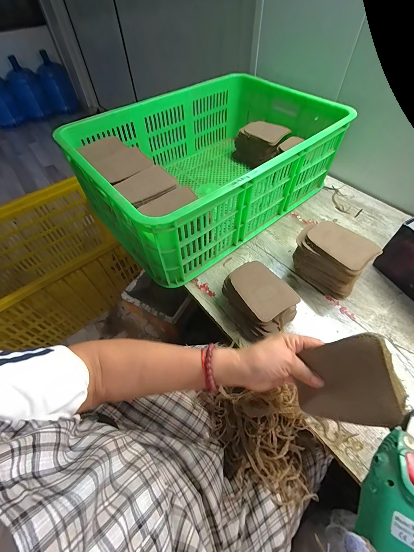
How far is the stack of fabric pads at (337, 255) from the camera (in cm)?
50.6
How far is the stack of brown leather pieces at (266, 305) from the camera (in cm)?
46.4
